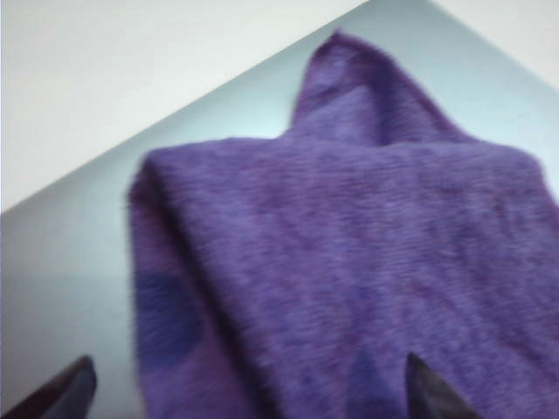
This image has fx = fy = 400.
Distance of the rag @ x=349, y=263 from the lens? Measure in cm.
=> Roughly 12.8cm.
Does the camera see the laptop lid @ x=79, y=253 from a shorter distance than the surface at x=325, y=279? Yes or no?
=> no
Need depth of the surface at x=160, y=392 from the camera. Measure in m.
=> I'd estimate 0.123m.
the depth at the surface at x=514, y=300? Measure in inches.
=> Around 5.5in.
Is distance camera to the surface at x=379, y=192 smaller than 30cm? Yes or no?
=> yes
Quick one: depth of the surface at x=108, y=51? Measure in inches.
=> About 8.8in from the camera.
